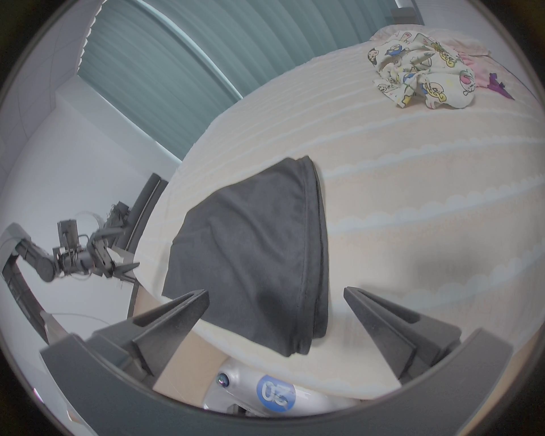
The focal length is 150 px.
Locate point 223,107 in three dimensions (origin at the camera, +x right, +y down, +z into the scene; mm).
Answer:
(-556, -1266, 1394)

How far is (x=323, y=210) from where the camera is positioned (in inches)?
6.26

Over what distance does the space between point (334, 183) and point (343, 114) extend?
6.58 inches

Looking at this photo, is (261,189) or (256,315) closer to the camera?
(256,315)

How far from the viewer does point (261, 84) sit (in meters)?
1.155

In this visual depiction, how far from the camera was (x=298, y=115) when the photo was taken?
309mm

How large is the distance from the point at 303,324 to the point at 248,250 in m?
0.097

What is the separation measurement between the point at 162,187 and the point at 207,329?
2.429 m

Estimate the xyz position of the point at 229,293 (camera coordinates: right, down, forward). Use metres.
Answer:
(-0.049, 0.087, 0.157)

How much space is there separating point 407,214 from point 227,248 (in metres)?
0.206

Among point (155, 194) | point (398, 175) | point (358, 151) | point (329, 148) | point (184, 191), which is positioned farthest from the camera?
point (155, 194)

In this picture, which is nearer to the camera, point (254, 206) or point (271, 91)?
point (254, 206)

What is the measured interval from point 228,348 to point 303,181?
231 millimetres

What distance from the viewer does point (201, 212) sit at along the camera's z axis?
0.284 meters

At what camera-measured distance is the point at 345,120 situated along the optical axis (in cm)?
21.2

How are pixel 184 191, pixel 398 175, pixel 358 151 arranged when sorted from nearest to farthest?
pixel 398 175 < pixel 358 151 < pixel 184 191

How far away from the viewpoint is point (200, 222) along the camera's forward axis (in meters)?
0.273

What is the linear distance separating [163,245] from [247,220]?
15.32 inches

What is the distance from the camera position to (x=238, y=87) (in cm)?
118.8

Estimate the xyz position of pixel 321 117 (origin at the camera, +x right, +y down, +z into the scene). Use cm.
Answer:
(9.9, -20.3, 25.4)

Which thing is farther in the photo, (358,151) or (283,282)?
(358,151)

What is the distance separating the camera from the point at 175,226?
1.335 ft

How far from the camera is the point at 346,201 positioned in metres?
0.152
